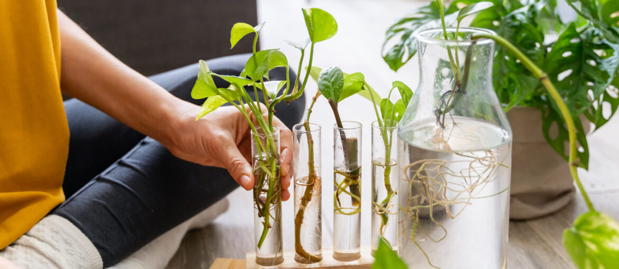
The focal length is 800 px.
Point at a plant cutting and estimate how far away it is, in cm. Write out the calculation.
Position in the image: (264, 123)
Edges: (258, 262), (262, 25)
Span in pixels = √((262 − 258)² + (262 − 25)²) = 237 px
Actual span ≈ 25.0 cm
Distance = focal length × actual span / span in pixels = 800 × 25.0 / 237 = 84.4 cm
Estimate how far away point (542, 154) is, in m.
1.253
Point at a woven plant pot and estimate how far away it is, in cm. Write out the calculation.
Position in the image: (536, 168)
Edges: (527, 107), (543, 215)
Span in pixels = √((543 − 527)² + (215 − 107)²) = 109 px
Actual span ≈ 17.2 cm
Distance = focal length × actual span / span in pixels = 800 × 17.2 / 109 = 126.2 cm
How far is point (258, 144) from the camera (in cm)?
84.1
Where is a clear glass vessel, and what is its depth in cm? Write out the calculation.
Position in the image: (346, 191)
Edges: (346, 122), (346, 260)
Span in pixels = 260 − 122 = 138 px
Actual span ≈ 15.2 cm
Distance = focal length × actual span / span in pixels = 800 × 15.2 / 138 = 88.1 cm
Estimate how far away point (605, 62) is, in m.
1.143
